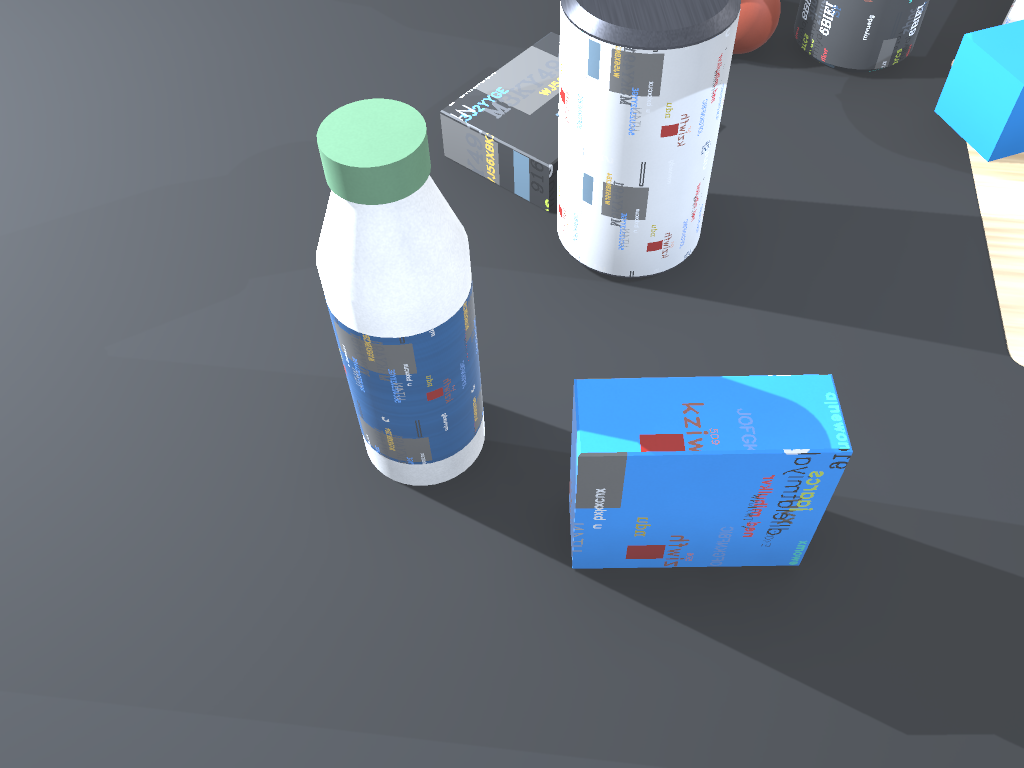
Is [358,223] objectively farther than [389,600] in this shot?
No

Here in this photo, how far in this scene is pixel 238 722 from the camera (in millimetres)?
303

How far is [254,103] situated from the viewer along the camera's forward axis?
0.507m

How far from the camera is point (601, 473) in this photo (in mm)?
282

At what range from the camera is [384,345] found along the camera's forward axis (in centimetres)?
29.0

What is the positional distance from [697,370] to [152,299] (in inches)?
9.55

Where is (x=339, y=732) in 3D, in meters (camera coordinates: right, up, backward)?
(-0.055, -0.112, -0.301)

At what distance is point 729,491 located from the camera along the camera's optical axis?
0.954ft

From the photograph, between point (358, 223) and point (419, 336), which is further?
point (419, 336)

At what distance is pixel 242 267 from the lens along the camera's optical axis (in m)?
0.431

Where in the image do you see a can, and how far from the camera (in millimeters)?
(639, 127), 351 millimeters

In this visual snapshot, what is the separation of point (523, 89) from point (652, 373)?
0.551ft

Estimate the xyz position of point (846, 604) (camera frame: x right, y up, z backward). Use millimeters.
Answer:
(115, -76, -322)

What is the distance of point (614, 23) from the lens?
32.7 cm

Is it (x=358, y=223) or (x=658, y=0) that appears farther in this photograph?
(x=658, y=0)

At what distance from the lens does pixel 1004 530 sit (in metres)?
0.338

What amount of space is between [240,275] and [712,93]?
8.73 inches

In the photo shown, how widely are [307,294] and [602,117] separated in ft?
0.507
